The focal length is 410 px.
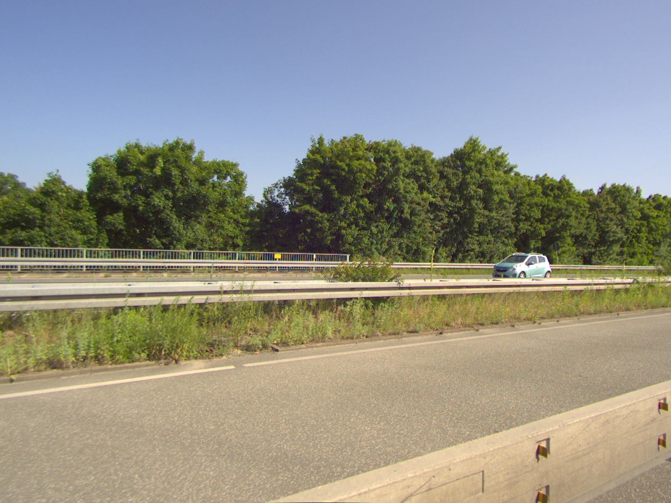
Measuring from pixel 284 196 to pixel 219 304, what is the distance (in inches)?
1063

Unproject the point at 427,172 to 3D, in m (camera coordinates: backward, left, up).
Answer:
(-32.36, -7.10, 5.88)

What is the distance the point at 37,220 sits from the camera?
1884cm

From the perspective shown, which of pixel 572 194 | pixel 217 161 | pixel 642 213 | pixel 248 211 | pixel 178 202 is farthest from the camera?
pixel 642 213

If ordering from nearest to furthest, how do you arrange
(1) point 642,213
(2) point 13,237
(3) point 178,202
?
1. (2) point 13,237
2. (3) point 178,202
3. (1) point 642,213

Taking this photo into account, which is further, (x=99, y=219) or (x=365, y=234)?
(x=365, y=234)

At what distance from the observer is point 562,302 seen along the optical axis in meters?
11.3

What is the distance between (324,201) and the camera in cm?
2999

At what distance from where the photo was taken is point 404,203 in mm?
30624

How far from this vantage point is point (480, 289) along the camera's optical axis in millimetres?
10561

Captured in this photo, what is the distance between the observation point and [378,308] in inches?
374

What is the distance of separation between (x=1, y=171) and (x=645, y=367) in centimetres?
8343

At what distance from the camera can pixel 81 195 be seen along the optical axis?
20011 mm

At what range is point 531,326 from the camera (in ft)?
30.9

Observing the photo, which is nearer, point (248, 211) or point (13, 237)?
point (13, 237)

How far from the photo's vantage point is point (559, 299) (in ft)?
38.0

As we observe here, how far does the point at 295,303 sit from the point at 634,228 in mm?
58131

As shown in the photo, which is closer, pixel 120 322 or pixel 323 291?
pixel 120 322

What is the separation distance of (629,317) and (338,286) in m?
8.27

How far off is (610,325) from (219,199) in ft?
72.9

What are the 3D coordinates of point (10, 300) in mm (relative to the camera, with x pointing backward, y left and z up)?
(-5468, 4424, -641)

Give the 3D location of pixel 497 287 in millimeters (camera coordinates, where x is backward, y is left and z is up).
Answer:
(-10933, -4216, -898)

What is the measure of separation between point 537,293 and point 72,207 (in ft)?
72.4
